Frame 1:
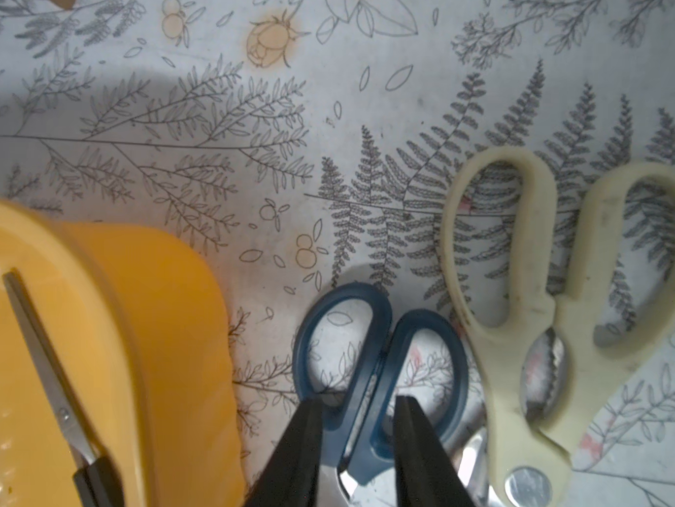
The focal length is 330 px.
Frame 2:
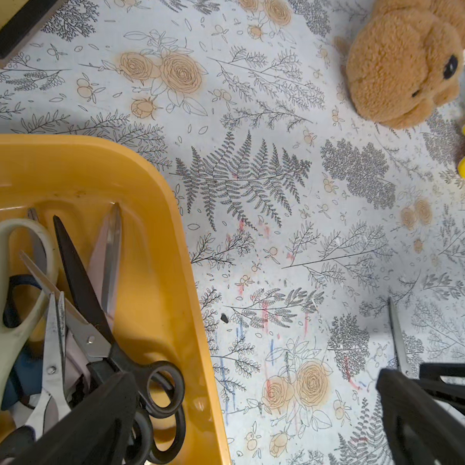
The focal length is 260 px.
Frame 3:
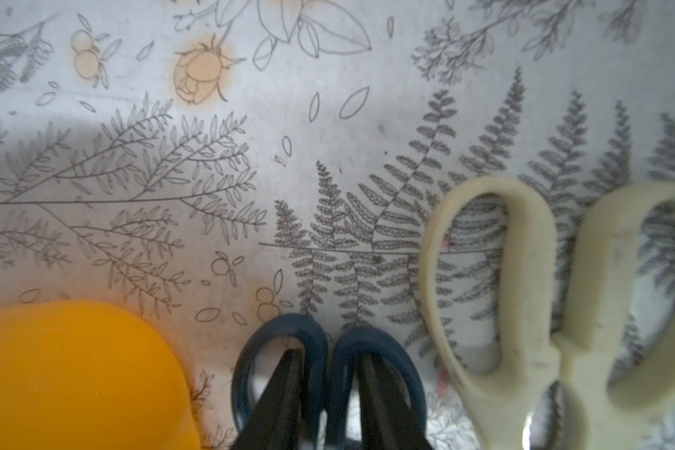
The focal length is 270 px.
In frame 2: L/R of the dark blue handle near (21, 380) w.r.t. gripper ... left
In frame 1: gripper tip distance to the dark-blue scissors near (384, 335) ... 1.4 inches
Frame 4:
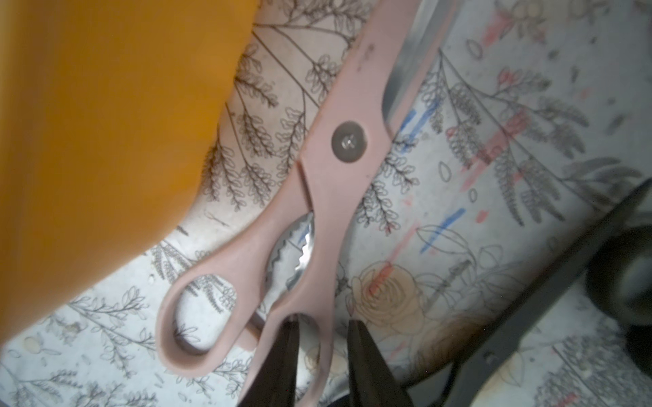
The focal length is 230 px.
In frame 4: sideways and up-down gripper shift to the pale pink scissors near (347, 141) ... 0.3 inches to the right, 2.8 inches up
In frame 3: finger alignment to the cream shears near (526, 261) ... 2.3 inches to the right, 1.5 inches up
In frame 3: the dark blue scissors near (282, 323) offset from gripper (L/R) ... 0.7 inches to the left
